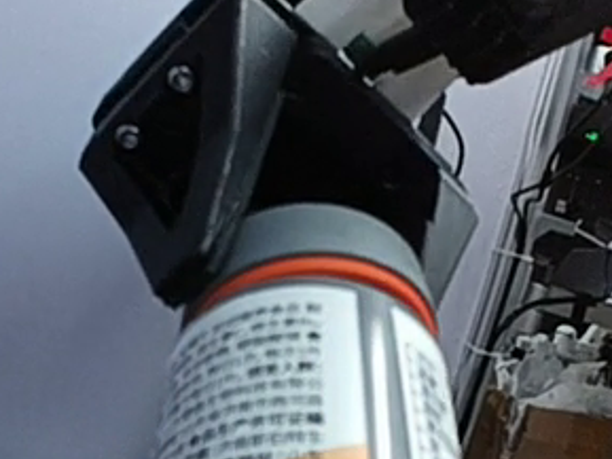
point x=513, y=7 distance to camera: 16.8 cm
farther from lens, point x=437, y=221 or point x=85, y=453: point x=85, y=453
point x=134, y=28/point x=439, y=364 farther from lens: point x=134, y=28
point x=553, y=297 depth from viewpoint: 78.0 cm
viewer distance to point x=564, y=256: 77.3 cm
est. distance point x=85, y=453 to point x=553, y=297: 55.7 cm
